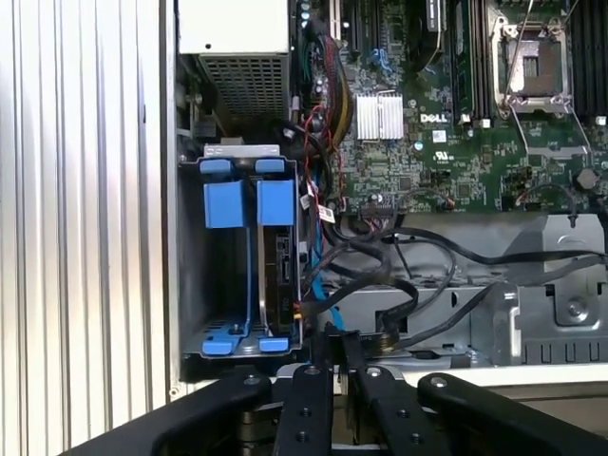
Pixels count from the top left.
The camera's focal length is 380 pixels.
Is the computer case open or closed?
Open, insides exposed

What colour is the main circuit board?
The main circuit board is green.

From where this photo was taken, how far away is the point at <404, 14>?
~36.5 cm

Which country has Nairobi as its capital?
Kenya

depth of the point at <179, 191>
~22.3 cm

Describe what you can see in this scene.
The camera looks down into a Dell computer with its cover off. A circuit board sits at the upper right, a drive bay with blue plastic parts is near the middle, and black cables run across the metal case. Dark gripper fingers reach in from the bottom edge, and a ridged, pale surface is on the left.

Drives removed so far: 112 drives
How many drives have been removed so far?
112 drives

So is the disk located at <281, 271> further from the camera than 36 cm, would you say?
No

